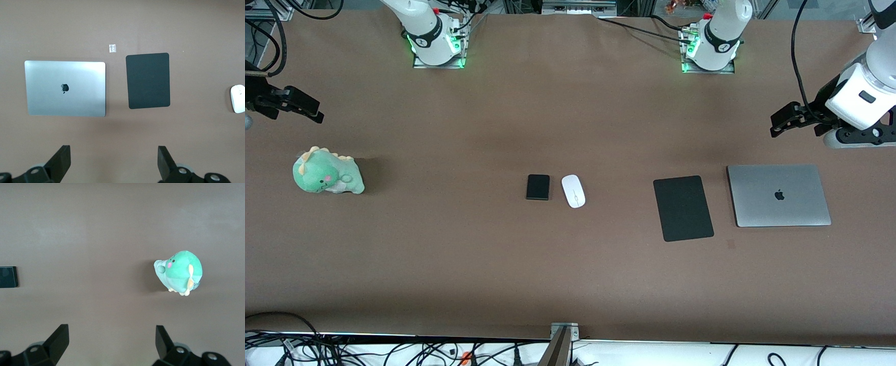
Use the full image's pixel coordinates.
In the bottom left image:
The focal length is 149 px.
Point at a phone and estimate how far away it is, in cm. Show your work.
Location: (7, 277)
Edge pixels: (8, 266), (9, 287)
Size in the image = √((9 - 8)² + (287 - 266)²) = 21 px
Actual size ≈ 8.3 cm
Depth = focal length × actual size / size in the image = 149 × 8.3 / 21 = 58.9 cm
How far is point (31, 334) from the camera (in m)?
0.63
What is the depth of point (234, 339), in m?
0.65
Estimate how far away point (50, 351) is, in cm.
11.4
